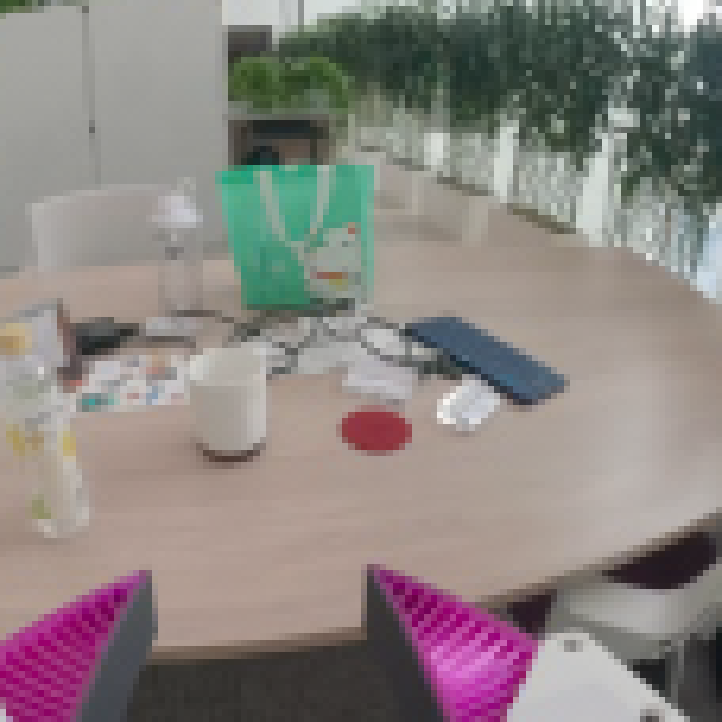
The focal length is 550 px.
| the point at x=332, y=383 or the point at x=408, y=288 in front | point at x=332, y=383 |
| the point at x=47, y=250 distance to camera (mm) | 1208 |
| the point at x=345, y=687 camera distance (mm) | 1110 |
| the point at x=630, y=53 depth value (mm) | 2357 |
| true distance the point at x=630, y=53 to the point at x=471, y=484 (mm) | 2839 |
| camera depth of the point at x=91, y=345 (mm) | 817 |
